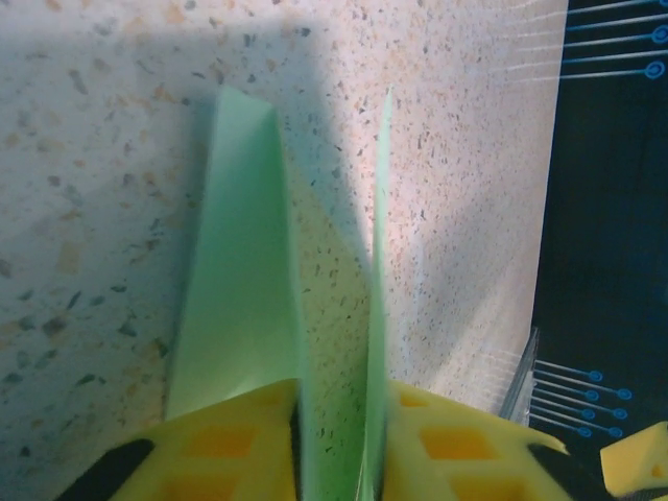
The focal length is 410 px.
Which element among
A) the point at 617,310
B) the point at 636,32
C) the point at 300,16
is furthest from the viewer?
the point at 617,310

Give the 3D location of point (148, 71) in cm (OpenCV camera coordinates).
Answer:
(-3.3, -3.2, 7.2)

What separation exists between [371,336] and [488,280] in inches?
7.37

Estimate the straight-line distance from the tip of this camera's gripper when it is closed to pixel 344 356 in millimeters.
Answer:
53

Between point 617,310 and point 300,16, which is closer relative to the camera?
point 300,16

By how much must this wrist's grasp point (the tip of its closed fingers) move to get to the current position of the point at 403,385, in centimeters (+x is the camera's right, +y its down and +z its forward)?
(1.3, -0.6, -0.9)

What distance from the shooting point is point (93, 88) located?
2.55 inches

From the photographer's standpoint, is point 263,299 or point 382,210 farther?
point 382,210

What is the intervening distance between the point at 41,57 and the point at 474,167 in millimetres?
222

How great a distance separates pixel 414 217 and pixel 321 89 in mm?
83

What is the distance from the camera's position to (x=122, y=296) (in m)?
0.07

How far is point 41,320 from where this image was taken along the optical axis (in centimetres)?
6.3

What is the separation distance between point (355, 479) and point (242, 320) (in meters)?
0.11

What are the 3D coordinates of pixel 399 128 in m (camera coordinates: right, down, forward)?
(0.025, -0.046, 0.155)

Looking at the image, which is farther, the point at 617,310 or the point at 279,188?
the point at 617,310

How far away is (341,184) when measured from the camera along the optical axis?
0.419 feet

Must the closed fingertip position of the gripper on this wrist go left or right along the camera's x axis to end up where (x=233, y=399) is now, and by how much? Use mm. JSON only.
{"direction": "left", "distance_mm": 21}

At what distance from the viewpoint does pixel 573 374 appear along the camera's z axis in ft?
2.07

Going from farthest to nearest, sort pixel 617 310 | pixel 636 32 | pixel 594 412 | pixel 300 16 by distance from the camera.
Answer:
pixel 594 412 → pixel 617 310 → pixel 636 32 → pixel 300 16

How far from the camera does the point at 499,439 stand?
0.06 meters

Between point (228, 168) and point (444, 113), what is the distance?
133 mm

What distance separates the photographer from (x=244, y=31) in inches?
3.46

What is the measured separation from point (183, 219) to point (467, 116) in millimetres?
181

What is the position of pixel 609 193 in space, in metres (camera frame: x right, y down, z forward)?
(0.364, -0.075, 0.533)

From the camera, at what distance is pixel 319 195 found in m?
0.12

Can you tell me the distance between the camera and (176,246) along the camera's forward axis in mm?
82

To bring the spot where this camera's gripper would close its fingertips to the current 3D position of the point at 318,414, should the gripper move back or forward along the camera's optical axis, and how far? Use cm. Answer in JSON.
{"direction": "forward", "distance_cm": 4.3}
